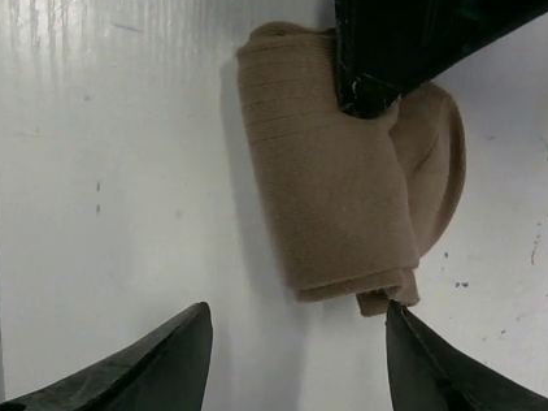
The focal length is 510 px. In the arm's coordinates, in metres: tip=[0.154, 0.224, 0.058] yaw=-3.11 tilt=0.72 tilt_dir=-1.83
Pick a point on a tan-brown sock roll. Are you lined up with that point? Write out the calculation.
Tan-brown sock roll: pixel (348, 202)
Going straight down, the gripper lands at: (269, 275)
Offset right in the image ≈ 0.019 m
Offset up in the image ≈ 0.031 m
Image right, in the arm's axes = (cos(yaw), sin(yaw)) = (cos(-3.11), sin(-3.11)) = (-1.000, -0.032)
Image up, in the arm's axes = (-sin(yaw), cos(yaw)) = (0.032, -1.000)
Move = offset right · image right + offset up · image up = 0.019 · (-1.000, -0.032) + 0.031 · (0.032, -1.000) = (-0.018, -0.032) m
Goal = tip + move = (0.154, 0.224) + (-0.018, -0.032) = (0.136, 0.192) m
Distance to move = √((-0.018)² + (-0.032)²) = 0.037 m
Lined up (within 0.02 m)? 0.037 ≥ 0.02, so no
